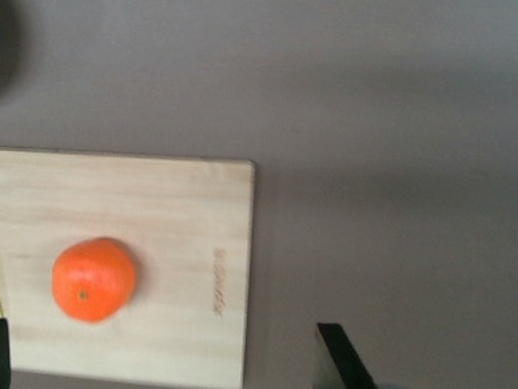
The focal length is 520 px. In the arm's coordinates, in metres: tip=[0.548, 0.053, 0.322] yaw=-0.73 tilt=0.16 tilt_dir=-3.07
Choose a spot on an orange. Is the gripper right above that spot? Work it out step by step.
Orange: at (94, 277)
Spot straight below the gripper: (224, 151)
Error right in the image ≈ -0.109 m
Error up in the image ≈ -0.100 m
Image right, in the arm's axes = (cos(yaw), sin(yaw)) = (cos(-0.73), sin(-0.73)) = (0.745, -0.667)
Image up, in the arm's axes = (-sin(yaw), cos(yaw)) = (0.667, 0.745)
Move = error right × image right + error up × image up = -0.109 × (0.745, -0.667) + (-0.100) × (0.667, 0.745) = (-0.148, -0.002) m
Goal = tip + move = (0.548, 0.053) + (-0.148, -0.002) = (0.400, 0.051) m
Length of the move = √((-0.148)² + (-0.002)²) = 0.148 m
Lined up (within 0.02 m)? 0.148 ≥ 0.02, so no
